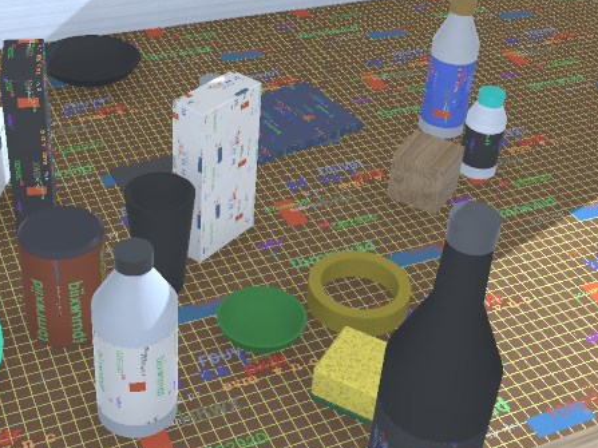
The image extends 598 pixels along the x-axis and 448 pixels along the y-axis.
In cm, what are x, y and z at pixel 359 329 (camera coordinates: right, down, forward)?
(5.6, 9.8, 89.9)

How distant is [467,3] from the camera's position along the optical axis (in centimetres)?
111.8

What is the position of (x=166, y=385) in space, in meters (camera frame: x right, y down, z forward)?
(-0.106, 0.129, 0.772)

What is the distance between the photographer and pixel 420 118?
1215 millimetres

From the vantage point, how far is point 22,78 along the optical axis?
875 mm

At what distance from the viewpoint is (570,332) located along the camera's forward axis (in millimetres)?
933

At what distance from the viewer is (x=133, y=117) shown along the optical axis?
3.904 ft

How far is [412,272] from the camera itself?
988mm

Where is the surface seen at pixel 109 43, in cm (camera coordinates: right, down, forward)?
(-26.0, -24.7, 129.9)

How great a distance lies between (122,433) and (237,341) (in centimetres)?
12.9

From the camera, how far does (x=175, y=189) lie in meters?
0.908

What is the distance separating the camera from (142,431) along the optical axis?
2.578 ft

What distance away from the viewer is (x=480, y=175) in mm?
1133
